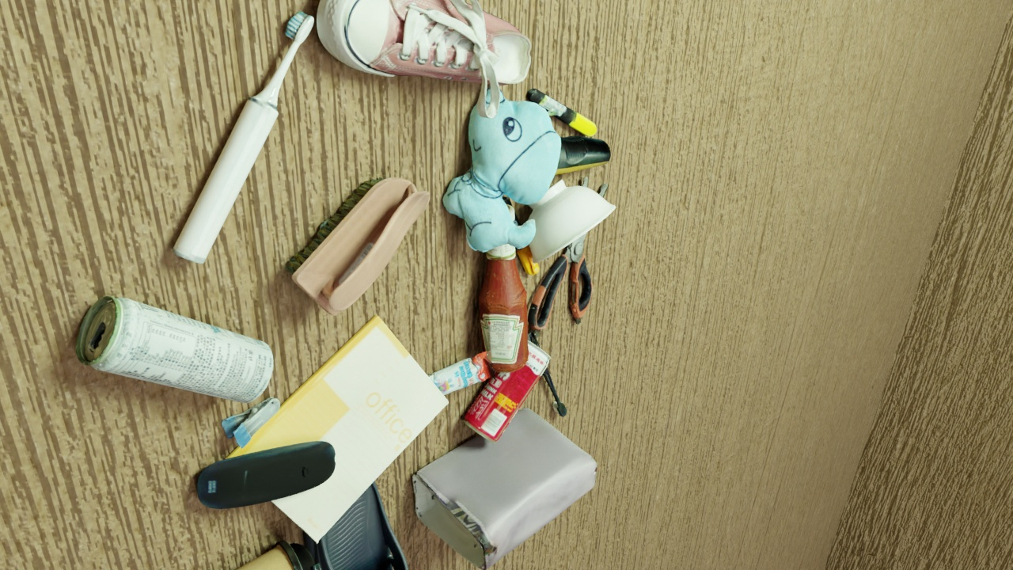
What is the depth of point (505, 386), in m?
0.911
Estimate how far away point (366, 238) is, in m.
0.651
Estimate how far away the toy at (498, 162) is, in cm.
76.7
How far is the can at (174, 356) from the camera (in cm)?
60.2
